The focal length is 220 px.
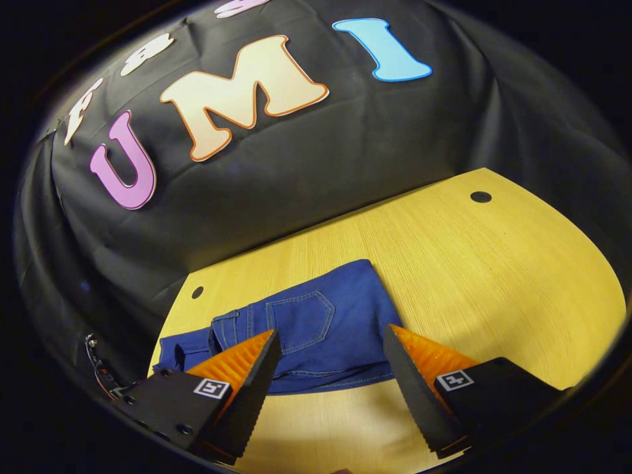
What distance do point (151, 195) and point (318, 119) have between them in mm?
501

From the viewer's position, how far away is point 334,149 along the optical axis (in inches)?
18.16

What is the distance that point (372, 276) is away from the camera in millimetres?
343

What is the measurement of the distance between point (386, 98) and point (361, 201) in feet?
1.07

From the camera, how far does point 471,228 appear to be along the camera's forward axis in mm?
357

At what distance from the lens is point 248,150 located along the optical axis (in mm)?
441

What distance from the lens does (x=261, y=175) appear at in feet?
1.60

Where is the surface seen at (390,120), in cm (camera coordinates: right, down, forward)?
(17.3, -32.4, 41.5)

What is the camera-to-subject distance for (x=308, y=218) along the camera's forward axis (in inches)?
23.06

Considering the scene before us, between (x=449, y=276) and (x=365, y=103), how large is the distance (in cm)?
45.3

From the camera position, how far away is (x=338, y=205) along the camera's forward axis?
56.8 centimetres

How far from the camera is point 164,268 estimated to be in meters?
0.63

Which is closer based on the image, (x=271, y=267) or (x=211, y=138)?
(x=211, y=138)

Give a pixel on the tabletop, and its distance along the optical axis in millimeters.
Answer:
[500,276], 245 millimeters

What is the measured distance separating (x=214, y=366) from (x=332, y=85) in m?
0.54

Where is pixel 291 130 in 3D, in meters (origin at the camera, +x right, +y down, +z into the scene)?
(-0.058, -0.276, 0.422)

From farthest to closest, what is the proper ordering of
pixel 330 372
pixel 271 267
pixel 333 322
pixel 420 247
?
pixel 271 267 > pixel 420 247 > pixel 333 322 > pixel 330 372

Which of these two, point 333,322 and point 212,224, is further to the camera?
point 212,224
